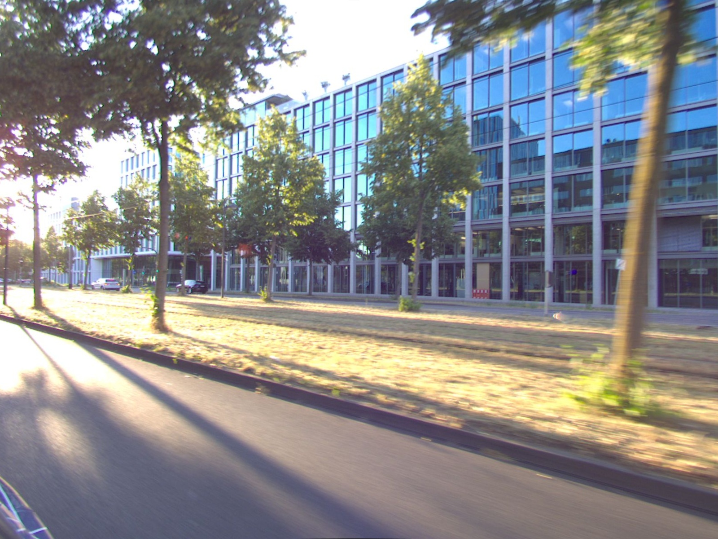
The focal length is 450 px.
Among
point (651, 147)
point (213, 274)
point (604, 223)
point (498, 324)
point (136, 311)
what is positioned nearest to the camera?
point (651, 147)

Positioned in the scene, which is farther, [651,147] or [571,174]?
[571,174]

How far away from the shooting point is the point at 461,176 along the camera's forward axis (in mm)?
17902

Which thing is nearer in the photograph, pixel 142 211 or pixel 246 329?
pixel 246 329

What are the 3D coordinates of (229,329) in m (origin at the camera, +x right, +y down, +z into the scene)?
(-3.57, 1.60, 12.30)

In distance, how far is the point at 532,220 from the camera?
129 feet

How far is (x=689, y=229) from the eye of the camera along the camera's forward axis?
33.3 metres

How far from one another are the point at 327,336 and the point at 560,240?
35.9 meters

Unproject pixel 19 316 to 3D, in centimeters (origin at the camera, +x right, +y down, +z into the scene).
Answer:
(-1061, 144, 1394)

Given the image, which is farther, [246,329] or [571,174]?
[571,174]

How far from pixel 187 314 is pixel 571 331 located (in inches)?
504

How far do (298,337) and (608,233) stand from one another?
119ft

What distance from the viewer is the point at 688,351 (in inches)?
347

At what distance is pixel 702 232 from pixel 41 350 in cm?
3980

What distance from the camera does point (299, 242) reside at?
1587 inches

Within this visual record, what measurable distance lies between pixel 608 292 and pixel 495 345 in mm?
34360

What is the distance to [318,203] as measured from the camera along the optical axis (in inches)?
1592

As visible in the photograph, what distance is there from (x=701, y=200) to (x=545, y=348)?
102 feet

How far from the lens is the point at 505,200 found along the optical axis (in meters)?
40.7

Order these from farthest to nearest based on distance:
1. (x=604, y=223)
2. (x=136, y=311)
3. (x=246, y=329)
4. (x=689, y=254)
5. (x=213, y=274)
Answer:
(x=213, y=274), (x=604, y=223), (x=689, y=254), (x=136, y=311), (x=246, y=329)

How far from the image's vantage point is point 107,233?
4766 centimetres

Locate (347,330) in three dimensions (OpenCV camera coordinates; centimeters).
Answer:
(-31, 157, 1182)

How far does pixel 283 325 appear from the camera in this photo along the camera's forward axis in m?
13.0
